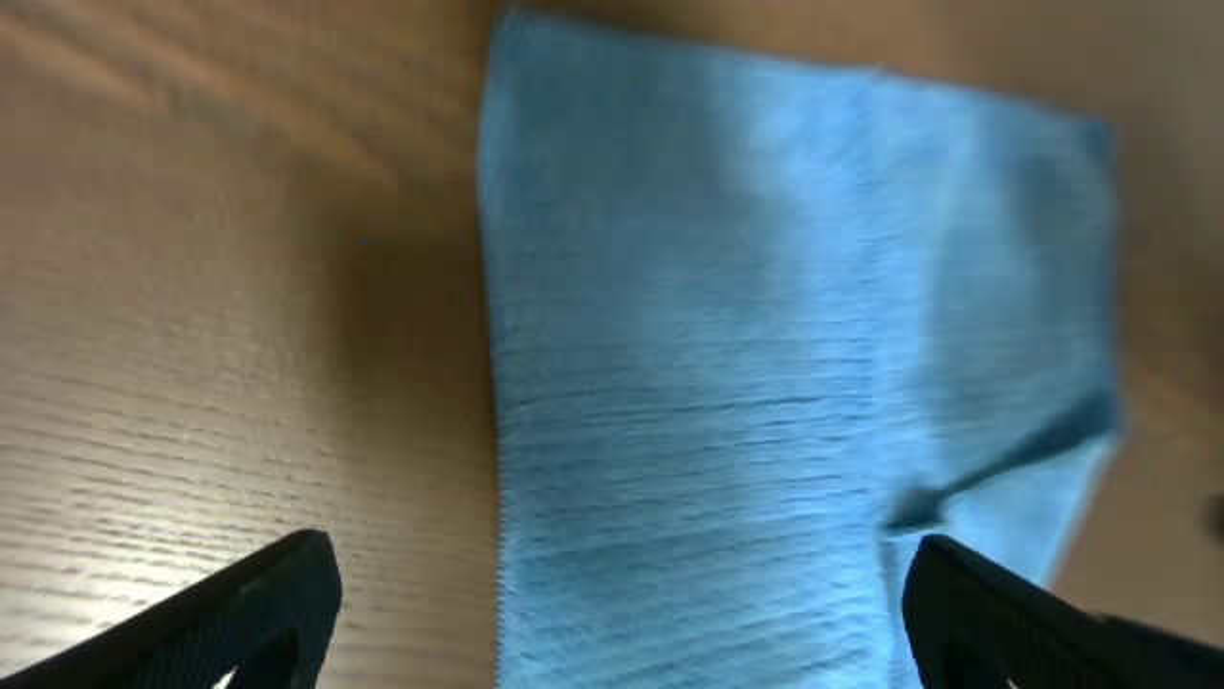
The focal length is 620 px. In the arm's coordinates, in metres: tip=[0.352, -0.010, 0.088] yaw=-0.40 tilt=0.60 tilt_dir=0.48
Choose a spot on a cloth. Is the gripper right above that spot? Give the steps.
Cloth: pixel (800, 240)
Where the gripper would land: (478, 453)
Error right in the image ≈ 0.118 m
Error up in the image ≈ 0.074 m
Image right, in the arm's axes = (cos(yaw), sin(yaw)) = (cos(-0.40), sin(-0.40)) = (0.921, -0.389)
Image up, in the arm's axes = (-sin(yaw), cos(yaw)) = (0.389, 0.921)
Move = error right * image right + error up * image up = 0.118 * (0.921, -0.389) + 0.074 * (0.389, 0.921) = (0.137, 0.022) m
Target = tip + move = (0.352, -0.010) + (0.137, 0.022) = (0.489, 0.012) m
Length of the move = sqrt(0.137^2 + 0.022^2) = 0.139 m
Lined up (within 0.02 m)? 0.139 >= 0.02, so no
